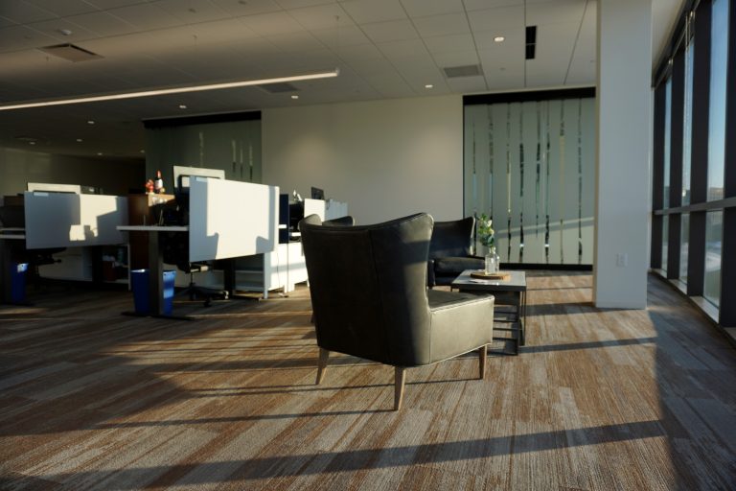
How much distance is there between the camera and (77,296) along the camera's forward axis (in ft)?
19.1

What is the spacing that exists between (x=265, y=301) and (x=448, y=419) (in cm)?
355

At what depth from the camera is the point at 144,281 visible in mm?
4652

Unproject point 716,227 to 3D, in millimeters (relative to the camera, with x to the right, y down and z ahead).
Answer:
(3234, -165, 4504)

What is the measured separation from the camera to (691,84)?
5.34 metres

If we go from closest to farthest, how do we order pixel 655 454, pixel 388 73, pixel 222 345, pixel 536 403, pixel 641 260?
pixel 655 454
pixel 536 403
pixel 222 345
pixel 641 260
pixel 388 73

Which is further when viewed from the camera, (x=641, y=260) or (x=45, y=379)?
(x=641, y=260)

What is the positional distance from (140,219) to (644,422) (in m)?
5.86

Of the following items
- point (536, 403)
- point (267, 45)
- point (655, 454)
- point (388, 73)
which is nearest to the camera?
point (655, 454)

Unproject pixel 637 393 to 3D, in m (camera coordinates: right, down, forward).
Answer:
(1.40, 0.77, 2.52)

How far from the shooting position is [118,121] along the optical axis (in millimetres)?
10914

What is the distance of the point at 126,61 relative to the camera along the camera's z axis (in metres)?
6.90

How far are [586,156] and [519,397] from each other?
22.8ft

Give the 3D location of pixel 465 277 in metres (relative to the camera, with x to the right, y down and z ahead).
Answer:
(0.76, 0.25, 3.79)

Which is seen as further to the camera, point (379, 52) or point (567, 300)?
point (379, 52)

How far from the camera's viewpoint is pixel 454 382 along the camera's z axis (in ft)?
8.90

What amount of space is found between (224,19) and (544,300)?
4.78m

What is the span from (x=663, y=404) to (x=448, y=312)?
1.13 m

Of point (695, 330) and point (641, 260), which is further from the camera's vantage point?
point (641, 260)

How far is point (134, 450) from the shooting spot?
1919 millimetres

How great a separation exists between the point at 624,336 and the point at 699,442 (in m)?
1.93

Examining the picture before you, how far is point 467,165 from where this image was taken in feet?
28.8

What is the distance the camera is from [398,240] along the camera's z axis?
7.00 ft
